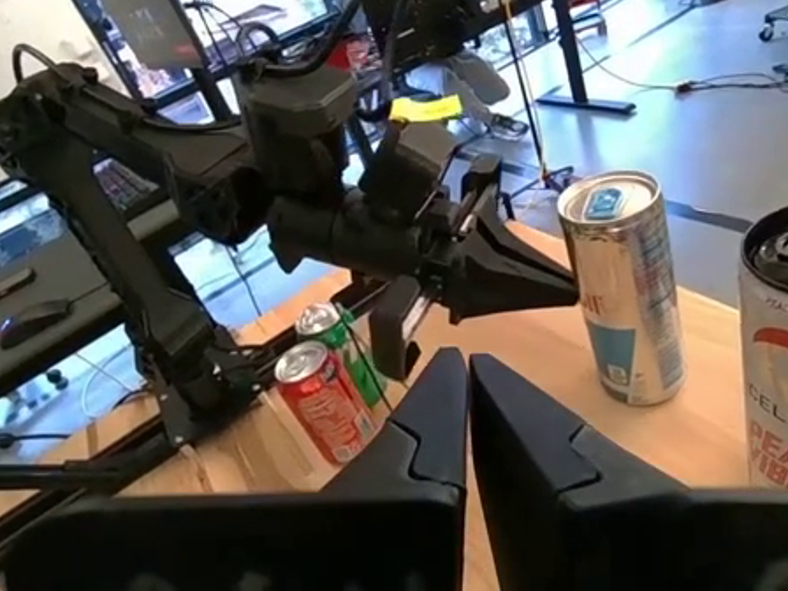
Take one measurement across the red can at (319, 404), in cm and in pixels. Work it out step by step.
Actual span ≈ 6.0 cm
Edges: (299, 418), (351, 383)
Apparent span = √((351 - 299)² + (418 - 383)²) = 63 px
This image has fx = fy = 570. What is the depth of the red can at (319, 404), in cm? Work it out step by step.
Depth = focal length · actual span / apparent span = 570 · 6.0 / 63 = 54.3 cm
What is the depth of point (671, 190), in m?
2.324
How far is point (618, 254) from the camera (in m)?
0.296
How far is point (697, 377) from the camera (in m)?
0.346
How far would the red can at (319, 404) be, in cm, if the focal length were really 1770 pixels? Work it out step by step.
Depth = focal length · actual span / apparent span = 1770 · 6.0 / 63 = 168.6 cm
